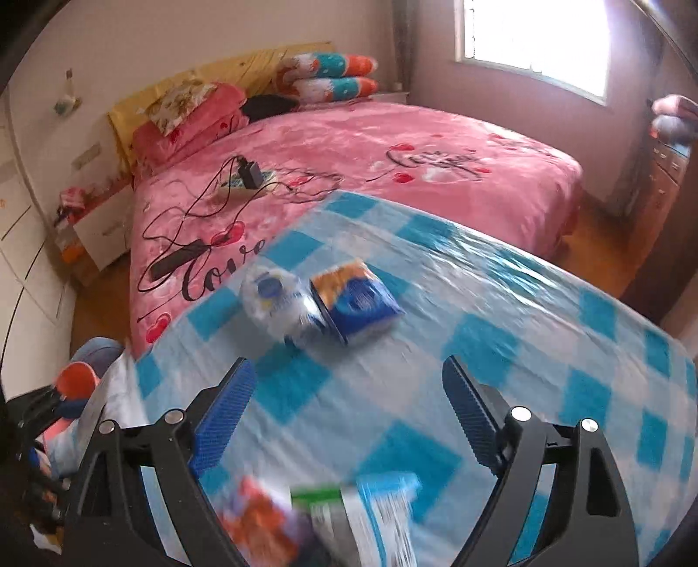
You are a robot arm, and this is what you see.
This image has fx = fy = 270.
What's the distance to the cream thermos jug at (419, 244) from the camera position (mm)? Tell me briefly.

This photo doesn't show any cream thermos jug.

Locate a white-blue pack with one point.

(279, 301)

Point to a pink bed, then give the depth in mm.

(393, 148), 768 millimeters

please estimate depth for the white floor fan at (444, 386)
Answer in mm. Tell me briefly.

I can't tell, because I don't see any white floor fan.

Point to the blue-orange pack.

(356, 301)

